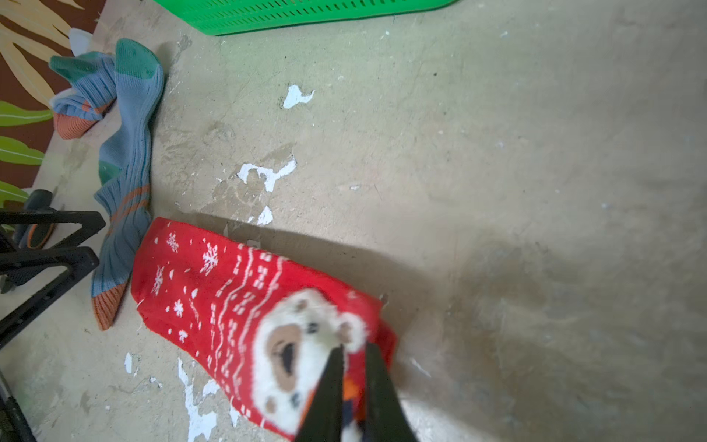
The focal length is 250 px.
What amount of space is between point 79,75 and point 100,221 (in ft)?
0.775

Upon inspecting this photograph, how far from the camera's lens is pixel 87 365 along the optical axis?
257mm

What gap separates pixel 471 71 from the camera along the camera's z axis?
5.92 inches

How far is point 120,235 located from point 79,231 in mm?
29

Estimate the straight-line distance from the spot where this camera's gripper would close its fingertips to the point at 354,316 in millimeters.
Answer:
23

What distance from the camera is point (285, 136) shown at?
0.204m

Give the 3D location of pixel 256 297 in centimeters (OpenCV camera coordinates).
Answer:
(-5.5, 4.2, 14.4)

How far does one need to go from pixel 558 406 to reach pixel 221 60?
1.201 ft

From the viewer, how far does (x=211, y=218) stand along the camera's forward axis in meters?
0.222

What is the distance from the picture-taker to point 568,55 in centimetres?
13.0

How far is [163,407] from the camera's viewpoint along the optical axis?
20.0cm

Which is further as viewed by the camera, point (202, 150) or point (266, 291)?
point (202, 150)

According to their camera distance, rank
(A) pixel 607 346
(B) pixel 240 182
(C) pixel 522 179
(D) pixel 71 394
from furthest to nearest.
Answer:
(D) pixel 71 394 → (B) pixel 240 182 → (C) pixel 522 179 → (A) pixel 607 346

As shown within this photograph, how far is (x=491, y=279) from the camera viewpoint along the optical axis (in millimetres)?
124

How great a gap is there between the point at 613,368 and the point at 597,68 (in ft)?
0.426

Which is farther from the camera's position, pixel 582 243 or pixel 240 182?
pixel 240 182

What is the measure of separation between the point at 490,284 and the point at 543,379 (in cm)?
4.1

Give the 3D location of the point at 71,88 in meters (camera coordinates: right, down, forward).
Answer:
(-0.569, -0.249, 0.502)

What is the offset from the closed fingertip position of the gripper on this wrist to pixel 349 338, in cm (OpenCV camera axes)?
(-0.2, -0.1, 1.6)

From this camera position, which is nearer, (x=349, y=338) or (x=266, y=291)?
(x=349, y=338)

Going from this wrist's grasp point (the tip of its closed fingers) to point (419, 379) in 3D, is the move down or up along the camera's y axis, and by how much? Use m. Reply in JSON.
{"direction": "down", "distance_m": 0.026}

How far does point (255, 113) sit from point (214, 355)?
18.4 centimetres

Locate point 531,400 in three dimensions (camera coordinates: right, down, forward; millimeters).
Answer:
(79, 74, 109)

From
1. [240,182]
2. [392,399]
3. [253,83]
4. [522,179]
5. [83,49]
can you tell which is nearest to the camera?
[392,399]

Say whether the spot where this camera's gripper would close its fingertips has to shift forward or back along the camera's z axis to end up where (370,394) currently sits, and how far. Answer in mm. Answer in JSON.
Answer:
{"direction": "back", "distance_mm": 24}

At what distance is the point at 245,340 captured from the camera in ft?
0.431

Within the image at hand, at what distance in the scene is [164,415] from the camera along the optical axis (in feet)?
0.649
